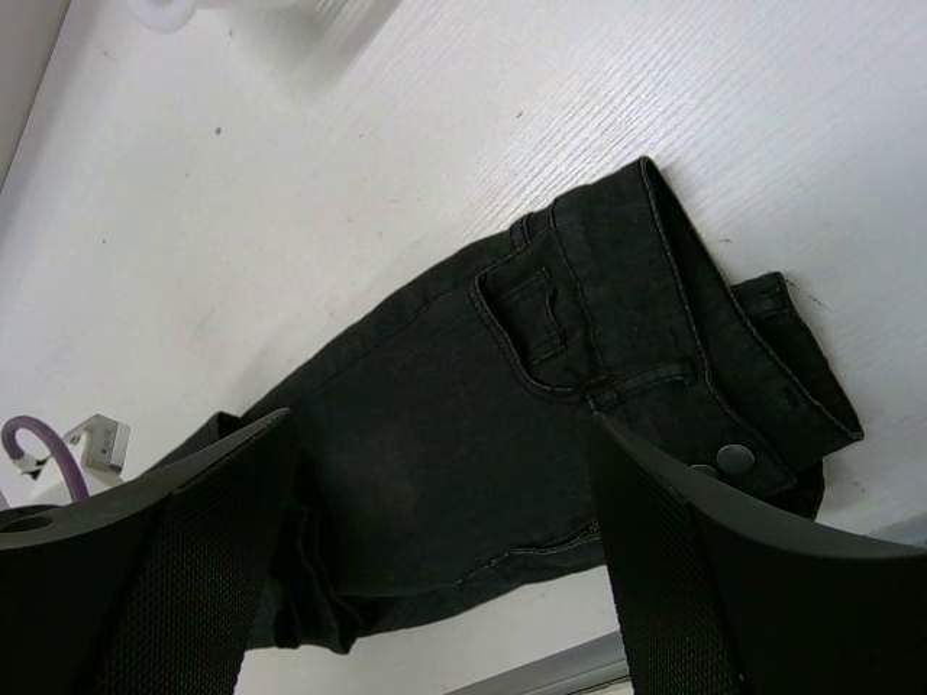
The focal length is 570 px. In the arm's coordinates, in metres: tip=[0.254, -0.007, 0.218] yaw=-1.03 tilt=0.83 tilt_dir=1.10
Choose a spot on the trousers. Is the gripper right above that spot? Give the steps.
Trousers: pixel (442, 495)
Where the gripper would land: (616, 329)
Error right in the picture ~ -0.115 m
Error up in the picture ~ -0.127 m
Picture right, in the arm's axes = (cos(yaw), sin(yaw)) = (cos(-1.03), sin(-1.03)) = (0.515, -0.857)
Picture up, in the arm's axes = (-sin(yaw), cos(yaw)) = (0.857, 0.515)
Move = error right * picture right + error up * picture up = -0.115 * (0.515, -0.857) + (-0.127) * (0.857, 0.515) = (-0.168, 0.033) m
Goal = tip + move = (0.254, -0.007) + (-0.168, 0.033) = (0.086, 0.026) m
Distance to move = sqrt((-0.168)**2 + 0.033**2) = 0.171 m
Lined up (within 0.02 m)? 0.171 >= 0.02, so no
